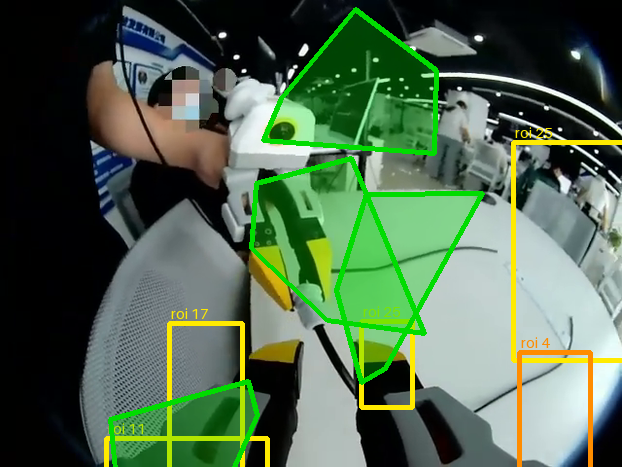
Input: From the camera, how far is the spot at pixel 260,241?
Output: 5.5 inches
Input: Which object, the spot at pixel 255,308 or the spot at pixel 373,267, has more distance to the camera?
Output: the spot at pixel 373,267
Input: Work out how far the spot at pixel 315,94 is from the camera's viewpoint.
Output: 140.6 inches
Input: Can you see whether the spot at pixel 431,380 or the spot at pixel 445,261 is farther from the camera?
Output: the spot at pixel 445,261
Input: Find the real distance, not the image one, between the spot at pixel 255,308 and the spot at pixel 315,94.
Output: 181.1 inches
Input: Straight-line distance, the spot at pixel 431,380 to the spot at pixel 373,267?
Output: 9.0 inches
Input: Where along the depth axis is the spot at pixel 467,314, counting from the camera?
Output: 10.7 inches
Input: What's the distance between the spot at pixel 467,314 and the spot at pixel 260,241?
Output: 13.7 inches
